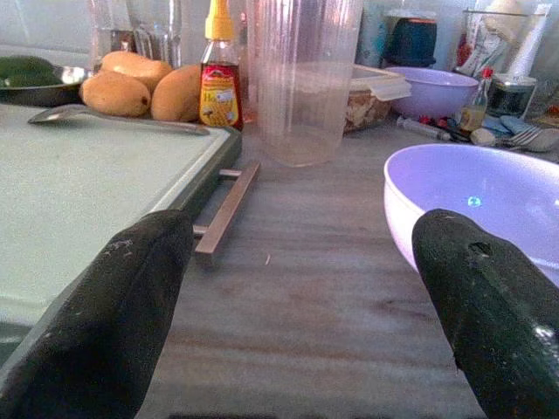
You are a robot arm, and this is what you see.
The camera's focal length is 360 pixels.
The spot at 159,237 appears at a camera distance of 7.7 centimeters.
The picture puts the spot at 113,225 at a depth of 20.9 centimeters.
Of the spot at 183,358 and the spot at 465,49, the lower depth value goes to the spot at 183,358.
